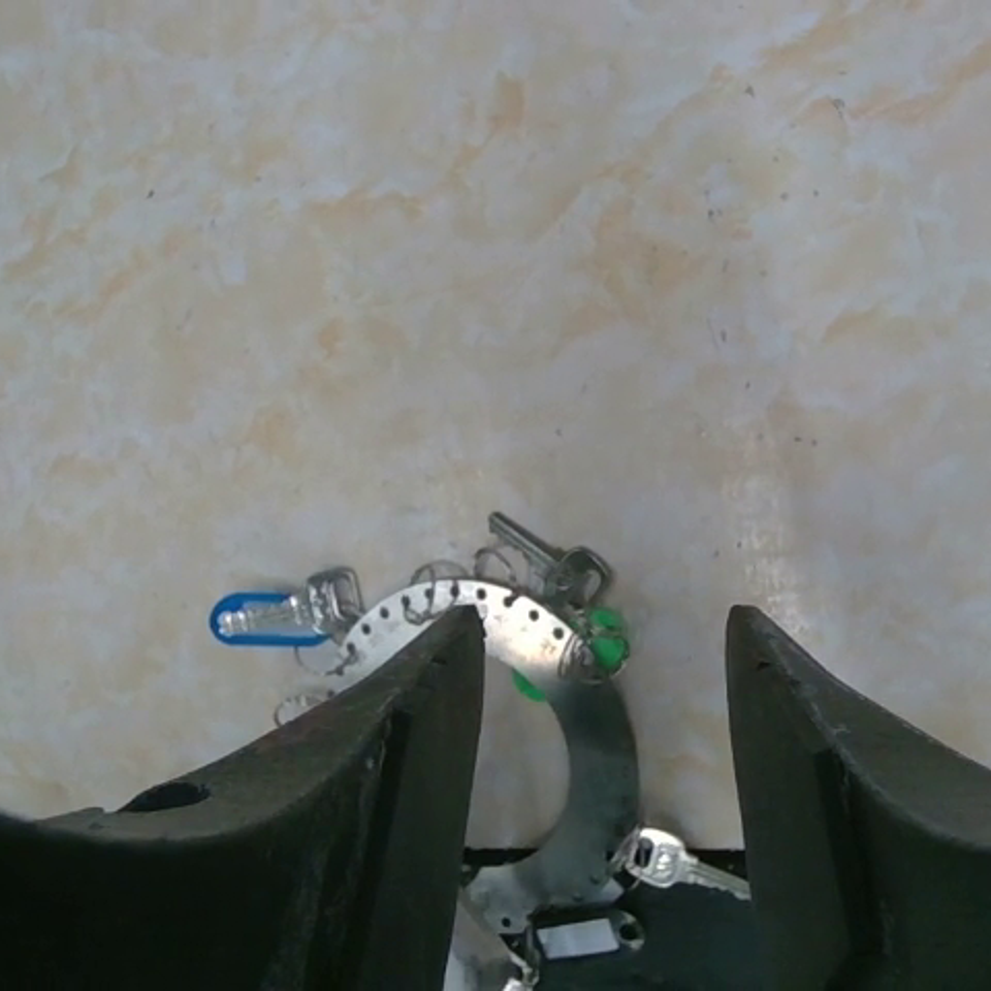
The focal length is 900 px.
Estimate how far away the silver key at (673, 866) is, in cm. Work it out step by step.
True size ≈ 4.4 cm
Edges: (625, 842), (736, 897)
Size in pixels = sqrt((736 - 625)^2 + (897 - 842)^2) = 124 px
Distance from the camera = focal length * true size / size in pixels = 900 * 4.4 / 124 = 31.9 cm
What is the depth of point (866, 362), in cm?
29.0
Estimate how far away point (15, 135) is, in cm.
39.6
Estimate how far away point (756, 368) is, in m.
0.301
